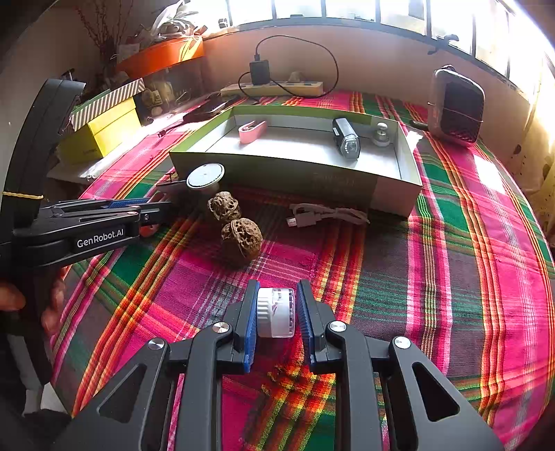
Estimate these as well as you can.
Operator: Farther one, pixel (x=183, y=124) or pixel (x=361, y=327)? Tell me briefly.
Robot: Pixel (x=183, y=124) is the farther one.
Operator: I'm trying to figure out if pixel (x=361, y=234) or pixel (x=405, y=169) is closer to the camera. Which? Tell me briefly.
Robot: That would be pixel (x=361, y=234).
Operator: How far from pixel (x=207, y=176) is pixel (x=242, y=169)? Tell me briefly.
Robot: About 3.5 centimeters.
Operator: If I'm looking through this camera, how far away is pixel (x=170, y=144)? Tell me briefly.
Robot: It's roughly 30.1 centimeters from the lens.
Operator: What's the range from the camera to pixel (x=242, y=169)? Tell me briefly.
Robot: Depth: 18.5 centimeters.
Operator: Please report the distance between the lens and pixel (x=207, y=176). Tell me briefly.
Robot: It's 16.4 centimeters away.
